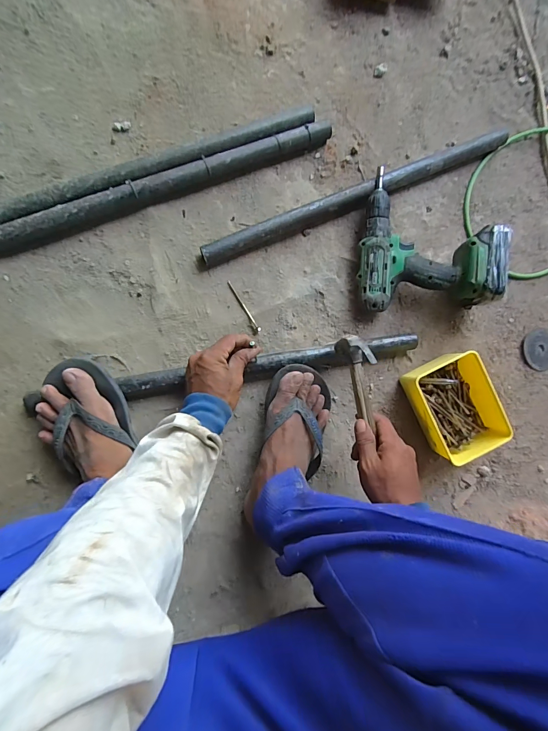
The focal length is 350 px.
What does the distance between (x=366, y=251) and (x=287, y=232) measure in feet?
0.43

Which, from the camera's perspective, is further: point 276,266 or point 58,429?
point 276,266

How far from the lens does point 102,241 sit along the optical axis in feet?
1.79

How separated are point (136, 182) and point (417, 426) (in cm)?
59.9

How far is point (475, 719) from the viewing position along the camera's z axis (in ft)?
0.55

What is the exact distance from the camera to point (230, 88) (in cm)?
59.3

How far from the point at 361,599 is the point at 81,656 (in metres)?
0.18

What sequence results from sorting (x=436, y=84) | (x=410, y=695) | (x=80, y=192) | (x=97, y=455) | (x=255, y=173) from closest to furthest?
(x=410, y=695), (x=97, y=455), (x=80, y=192), (x=255, y=173), (x=436, y=84)

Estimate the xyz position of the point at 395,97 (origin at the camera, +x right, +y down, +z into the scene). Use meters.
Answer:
(0.219, -0.483, 0.640)

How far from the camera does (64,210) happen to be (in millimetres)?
511

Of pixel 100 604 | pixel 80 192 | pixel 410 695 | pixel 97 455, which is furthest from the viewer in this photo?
pixel 80 192

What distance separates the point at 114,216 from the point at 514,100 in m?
0.77

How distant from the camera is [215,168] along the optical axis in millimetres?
557

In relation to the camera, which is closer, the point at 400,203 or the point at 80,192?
the point at 80,192

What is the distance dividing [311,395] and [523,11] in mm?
867

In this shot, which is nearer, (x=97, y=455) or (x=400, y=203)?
(x=97, y=455)

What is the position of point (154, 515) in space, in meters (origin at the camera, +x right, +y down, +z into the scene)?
(-0.105, 0.132, 0.313)

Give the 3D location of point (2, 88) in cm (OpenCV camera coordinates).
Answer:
(-40.8, -41.6, 53.3)

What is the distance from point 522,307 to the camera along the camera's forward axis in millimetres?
646

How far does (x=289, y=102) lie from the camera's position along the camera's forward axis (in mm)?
608

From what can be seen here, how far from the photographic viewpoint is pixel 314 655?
11.45 inches

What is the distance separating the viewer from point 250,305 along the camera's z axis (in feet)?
1.88

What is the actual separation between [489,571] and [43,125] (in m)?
0.76
